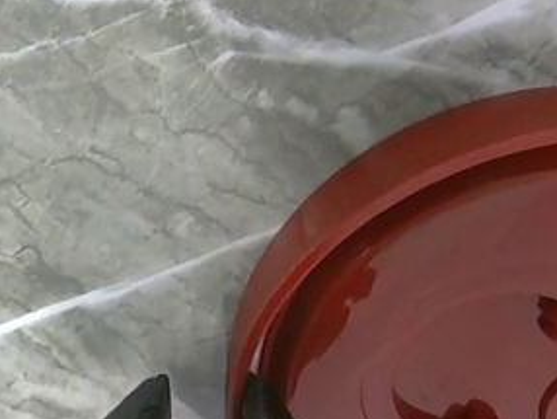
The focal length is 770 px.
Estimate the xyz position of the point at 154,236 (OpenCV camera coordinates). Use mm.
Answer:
(-22, 5, 138)

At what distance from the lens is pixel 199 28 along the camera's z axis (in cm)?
12.2

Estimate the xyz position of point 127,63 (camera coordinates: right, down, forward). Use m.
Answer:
(-0.024, -0.023, 0.124)

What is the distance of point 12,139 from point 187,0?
1.47 inches

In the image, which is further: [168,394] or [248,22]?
[168,394]

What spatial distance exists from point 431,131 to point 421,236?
0.017 metres

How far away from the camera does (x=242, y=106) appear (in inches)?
5.06

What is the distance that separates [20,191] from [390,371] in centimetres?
7.4

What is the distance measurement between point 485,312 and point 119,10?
0.266ft

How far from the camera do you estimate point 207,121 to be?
129mm

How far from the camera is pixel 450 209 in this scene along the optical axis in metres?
0.126

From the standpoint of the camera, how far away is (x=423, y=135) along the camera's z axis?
0.128 meters

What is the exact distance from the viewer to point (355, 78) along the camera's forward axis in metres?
0.128

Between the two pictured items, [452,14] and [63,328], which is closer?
[452,14]

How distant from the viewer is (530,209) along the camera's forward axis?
127 mm

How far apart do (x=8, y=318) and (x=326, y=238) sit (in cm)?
6.6

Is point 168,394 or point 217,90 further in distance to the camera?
point 168,394

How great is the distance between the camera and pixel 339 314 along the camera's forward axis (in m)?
0.134

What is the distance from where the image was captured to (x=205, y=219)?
137 mm

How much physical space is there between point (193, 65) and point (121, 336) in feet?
0.182

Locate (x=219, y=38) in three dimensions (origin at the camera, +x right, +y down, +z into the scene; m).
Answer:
(-0.009, -0.026, 0.123)
